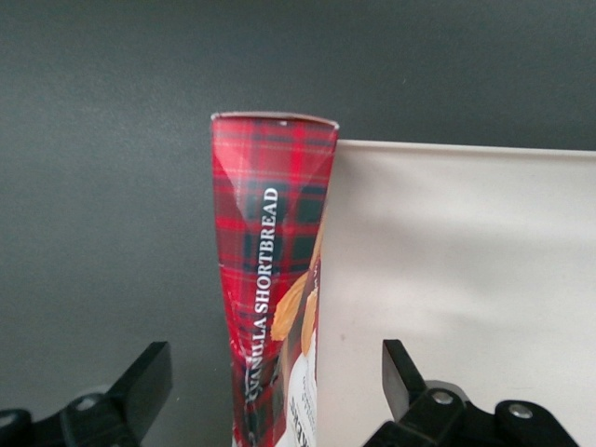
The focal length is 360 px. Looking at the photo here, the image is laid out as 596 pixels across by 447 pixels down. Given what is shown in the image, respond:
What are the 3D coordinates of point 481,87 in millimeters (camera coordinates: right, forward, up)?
(112, 221, 87)

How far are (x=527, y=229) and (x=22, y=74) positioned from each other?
336mm

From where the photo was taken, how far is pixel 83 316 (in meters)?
0.250

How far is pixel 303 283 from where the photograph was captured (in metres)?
0.125

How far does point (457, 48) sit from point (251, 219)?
0.614ft

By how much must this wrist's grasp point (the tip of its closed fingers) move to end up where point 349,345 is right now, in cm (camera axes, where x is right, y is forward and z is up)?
(4.5, 8.1, -2.7)

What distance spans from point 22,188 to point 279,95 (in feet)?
0.595

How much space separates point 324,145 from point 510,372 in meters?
0.224

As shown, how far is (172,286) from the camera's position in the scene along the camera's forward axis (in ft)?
0.805

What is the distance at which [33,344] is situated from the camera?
25.4 cm

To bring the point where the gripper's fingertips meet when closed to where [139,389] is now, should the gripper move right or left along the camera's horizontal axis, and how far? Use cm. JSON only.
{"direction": "left", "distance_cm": 4.2}

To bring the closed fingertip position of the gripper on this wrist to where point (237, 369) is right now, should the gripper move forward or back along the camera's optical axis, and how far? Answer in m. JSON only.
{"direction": "back", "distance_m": 0.035}

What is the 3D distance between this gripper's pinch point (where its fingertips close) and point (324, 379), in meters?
0.104

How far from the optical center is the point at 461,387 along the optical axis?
246 mm

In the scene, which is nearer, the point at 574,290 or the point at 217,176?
the point at 217,176

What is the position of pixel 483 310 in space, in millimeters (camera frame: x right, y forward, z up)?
(121, 238, -54)

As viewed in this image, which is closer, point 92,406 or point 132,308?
point 92,406

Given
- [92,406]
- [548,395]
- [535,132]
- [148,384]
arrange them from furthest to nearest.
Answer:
[548,395] > [535,132] > [148,384] > [92,406]

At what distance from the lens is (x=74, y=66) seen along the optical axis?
0.744ft

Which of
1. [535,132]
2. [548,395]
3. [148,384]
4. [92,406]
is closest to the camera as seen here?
[92,406]

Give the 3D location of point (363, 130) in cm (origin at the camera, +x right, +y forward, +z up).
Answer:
(4.0, 22.7, 6.1)

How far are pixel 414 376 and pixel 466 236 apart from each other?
5.52 inches

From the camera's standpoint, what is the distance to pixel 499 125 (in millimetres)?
224

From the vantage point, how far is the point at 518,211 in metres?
0.228

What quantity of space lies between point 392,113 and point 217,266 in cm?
15.1

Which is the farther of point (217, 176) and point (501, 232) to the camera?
point (501, 232)

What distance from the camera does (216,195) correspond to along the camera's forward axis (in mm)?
117
